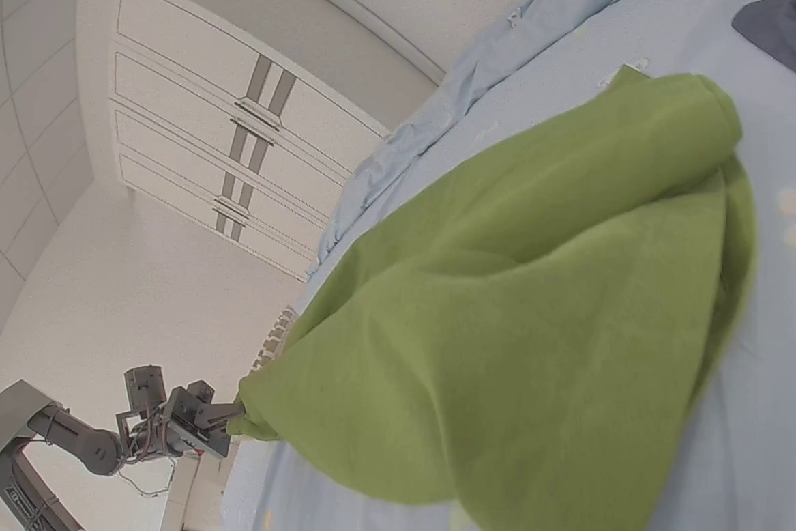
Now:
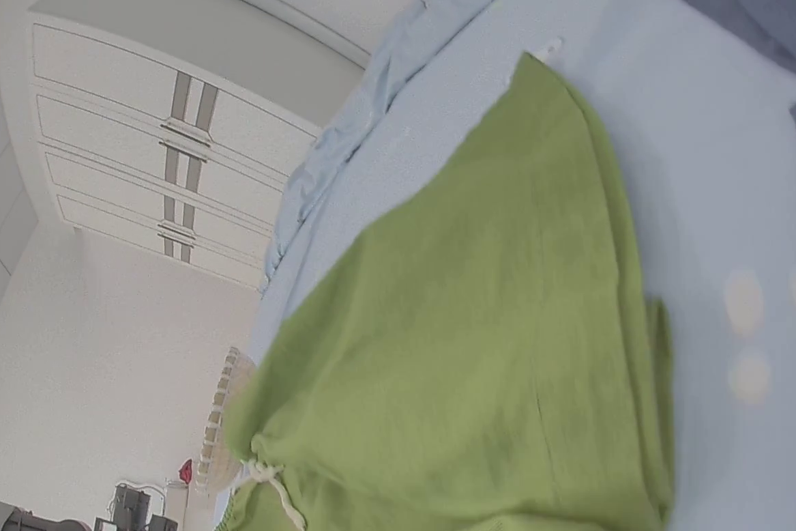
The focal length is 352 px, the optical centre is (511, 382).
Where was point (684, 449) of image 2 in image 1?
[758, 280]
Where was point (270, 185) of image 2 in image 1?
[331, 178]
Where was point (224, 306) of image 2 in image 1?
[266, 289]
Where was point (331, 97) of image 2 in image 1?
[400, 102]
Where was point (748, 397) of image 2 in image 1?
out of view
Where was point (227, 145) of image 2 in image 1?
[296, 132]
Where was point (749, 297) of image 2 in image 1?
[792, 199]
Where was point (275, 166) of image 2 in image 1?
[339, 159]
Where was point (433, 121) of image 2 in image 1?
[525, 117]
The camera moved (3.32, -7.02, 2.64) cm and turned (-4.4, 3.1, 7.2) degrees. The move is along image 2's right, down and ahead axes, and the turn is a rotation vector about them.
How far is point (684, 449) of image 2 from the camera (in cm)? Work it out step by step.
In image 1: (758, 280)
Lens distortion: too large to triangulate
Depth: about 8.0 cm
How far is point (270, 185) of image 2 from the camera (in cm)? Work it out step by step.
In image 1: (331, 178)
Lens distortion: too large to triangulate
Depth: about 125.9 cm
